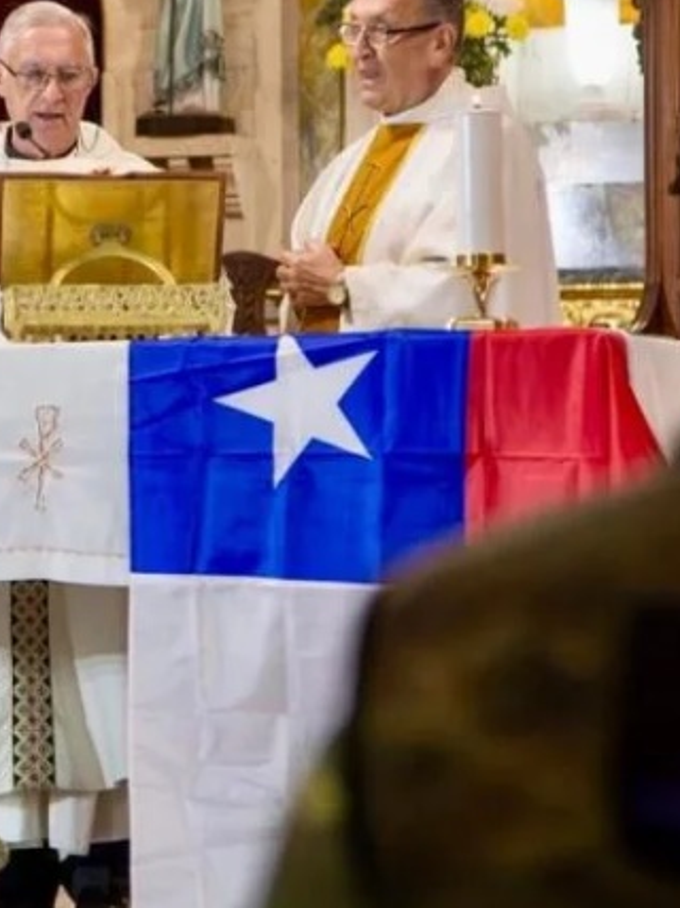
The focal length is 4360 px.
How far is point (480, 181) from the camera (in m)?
7.16
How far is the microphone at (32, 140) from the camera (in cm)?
899.6
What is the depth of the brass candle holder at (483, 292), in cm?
714.7
